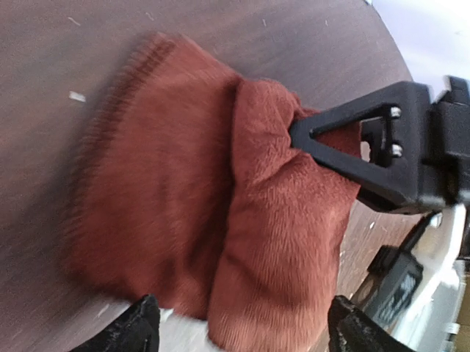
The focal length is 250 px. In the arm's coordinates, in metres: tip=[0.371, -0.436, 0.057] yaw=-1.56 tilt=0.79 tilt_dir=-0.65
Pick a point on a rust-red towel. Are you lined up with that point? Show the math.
Rust-red towel: pixel (198, 212)
Where the gripper would land if it went straight down: (216, 295)
Gap right in the picture ≈ -0.003 m
Gap up in the picture ≈ 0.043 m
Picture right, in the arm's axes = (cos(yaw), sin(yaw)) = (cos(-1.56), sin(-1.56)) = (0.011, -1.000)
Picture up, in the arm's axes = (-sin(yaw), cos(yaw)) = (1.000, 0.011)
Move = gap right × picture right + gap up × picture up = -0.003 × (0.011, -1.000) + 0.043 × (1.000, 0.011) = (0.043, 0.003) m
Target = tip + move = (0.371, -0.436) + (0.043, 0.003) = (0.414, -0.433) m
Length of the move = √(0.043² + 0.003²) = 0.043 m
Lined up (within 0.02 m)? 0.043 ≥ 0.02, so no
